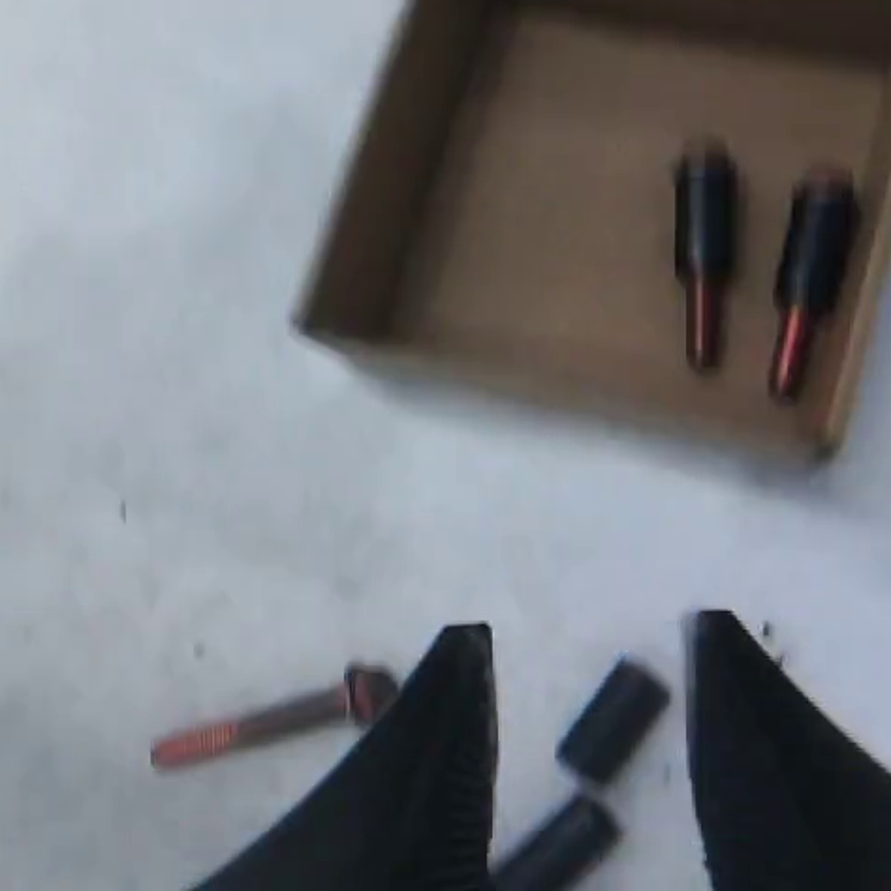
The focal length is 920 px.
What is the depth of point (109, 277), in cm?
29.6
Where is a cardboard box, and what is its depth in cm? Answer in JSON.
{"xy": [500, 237], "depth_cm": 28.9}
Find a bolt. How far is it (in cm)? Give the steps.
Pixel: (358, 702)
Opposite edges: (169, 770), (394, 682)
Apparent size = √((394 − 169)² + (770 − 682)²) = 242 px
Real size ≈ 7.0 cm
Depth = focal length × real size ÷ apparent size = 920 × 7.0 ÷ 242 = 26.6 cm
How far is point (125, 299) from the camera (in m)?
0.294
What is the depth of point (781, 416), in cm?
27.6
